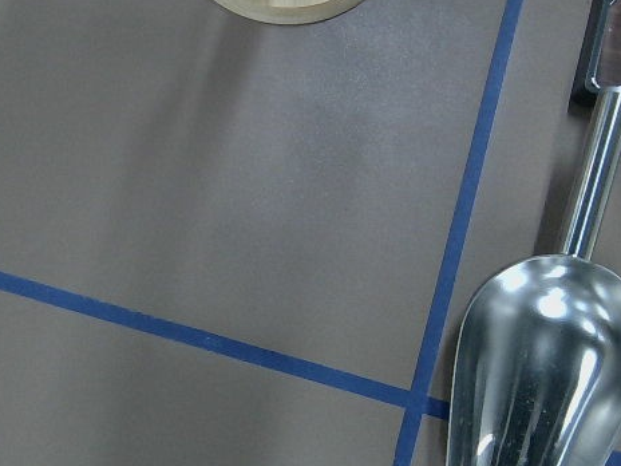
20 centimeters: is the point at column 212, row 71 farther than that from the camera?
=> yes
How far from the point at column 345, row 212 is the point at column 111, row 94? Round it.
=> 16 centimeters
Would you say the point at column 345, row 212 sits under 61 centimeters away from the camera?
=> yes
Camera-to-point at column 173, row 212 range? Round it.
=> 36 centimeters
